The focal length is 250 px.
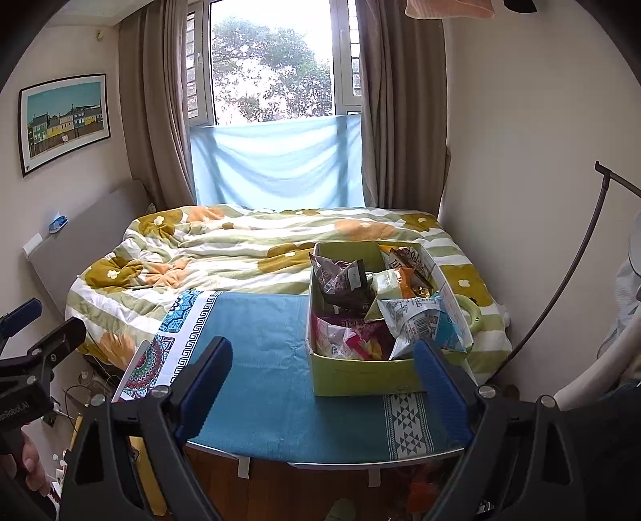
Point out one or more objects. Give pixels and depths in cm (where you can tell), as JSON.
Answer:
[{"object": "green cardboard box", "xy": [360, 377], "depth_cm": 31.8}, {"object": "dark curved rod", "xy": [577, 256]}, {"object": "teal cloth", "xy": [261, 360], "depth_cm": 44.4}, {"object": "flowered quilt", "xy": [224, 249], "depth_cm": 112.4}]

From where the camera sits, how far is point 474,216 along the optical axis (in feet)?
3.506

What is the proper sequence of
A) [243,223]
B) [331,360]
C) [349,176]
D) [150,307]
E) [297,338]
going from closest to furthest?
[331,360]
[297,338]
[150,307]
[243,223]
[349,176]

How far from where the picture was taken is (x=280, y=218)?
134.7 centimetres

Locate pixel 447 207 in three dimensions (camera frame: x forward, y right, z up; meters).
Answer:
(1.367, 0.793, 0.417)

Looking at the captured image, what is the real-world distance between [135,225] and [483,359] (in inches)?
67.76

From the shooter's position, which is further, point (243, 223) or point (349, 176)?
point (349, 176)

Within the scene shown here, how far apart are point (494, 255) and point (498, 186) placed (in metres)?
0.313

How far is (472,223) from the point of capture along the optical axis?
42.87 inches

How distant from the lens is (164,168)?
1.296 metres

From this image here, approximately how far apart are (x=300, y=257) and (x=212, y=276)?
389mm

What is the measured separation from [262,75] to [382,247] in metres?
1.504

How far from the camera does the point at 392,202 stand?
5.039 feet

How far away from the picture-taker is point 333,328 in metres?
0.369

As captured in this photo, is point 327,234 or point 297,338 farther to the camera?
point 327,234

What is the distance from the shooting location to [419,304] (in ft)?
1.015

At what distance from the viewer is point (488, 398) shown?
67 millimetres

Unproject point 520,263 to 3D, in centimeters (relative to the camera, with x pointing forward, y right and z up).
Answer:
(73.3, 78.1, 4.1)
